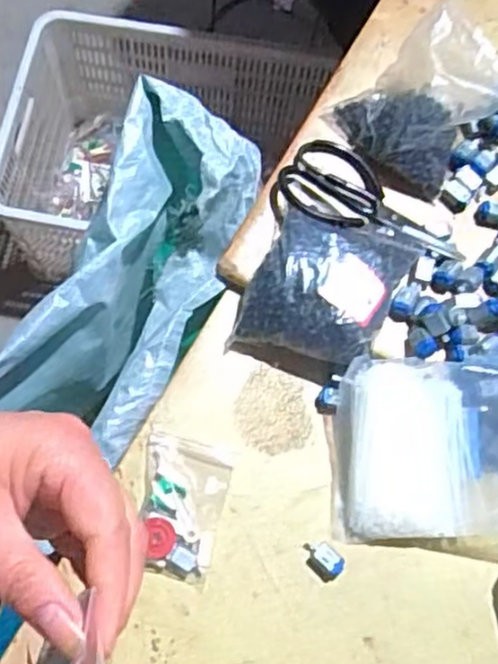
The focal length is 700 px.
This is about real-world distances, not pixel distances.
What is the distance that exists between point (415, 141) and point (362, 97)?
0.09m

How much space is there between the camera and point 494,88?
0.65m

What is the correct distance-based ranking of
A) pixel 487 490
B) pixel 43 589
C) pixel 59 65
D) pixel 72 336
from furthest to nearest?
pixel 59 65 > pixel 72 336 > pixel 487 490 > pixel 43 589

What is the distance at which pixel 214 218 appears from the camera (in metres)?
0.70

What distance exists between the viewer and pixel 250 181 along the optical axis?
71.6 cm

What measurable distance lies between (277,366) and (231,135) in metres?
0.24

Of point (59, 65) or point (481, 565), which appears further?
point (59, 65)

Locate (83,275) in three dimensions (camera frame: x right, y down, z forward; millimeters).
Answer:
(-160, -54, 657)

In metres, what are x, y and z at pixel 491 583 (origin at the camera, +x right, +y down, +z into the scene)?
(0.206, 0.215, 0.615)

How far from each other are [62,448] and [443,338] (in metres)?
0.44

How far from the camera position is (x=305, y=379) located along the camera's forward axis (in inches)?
25.92

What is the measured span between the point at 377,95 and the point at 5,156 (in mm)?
710

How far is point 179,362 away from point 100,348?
124 millimetres

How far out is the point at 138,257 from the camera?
727 millimetres

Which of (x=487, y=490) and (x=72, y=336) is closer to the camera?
(x=487, y=490)

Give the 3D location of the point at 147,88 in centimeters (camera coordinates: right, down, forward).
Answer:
(-10.5, -25.0, 70.3)

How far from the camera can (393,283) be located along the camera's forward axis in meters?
0.65

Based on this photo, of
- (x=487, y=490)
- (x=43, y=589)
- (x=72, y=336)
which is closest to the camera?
(x=43, y=589)

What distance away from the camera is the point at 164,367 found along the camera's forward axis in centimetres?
63.3

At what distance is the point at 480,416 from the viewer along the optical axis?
2.034 feet

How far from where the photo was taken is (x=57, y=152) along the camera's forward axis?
1470 mm

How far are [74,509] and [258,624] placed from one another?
0.38m

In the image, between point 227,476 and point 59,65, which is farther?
point 59,65
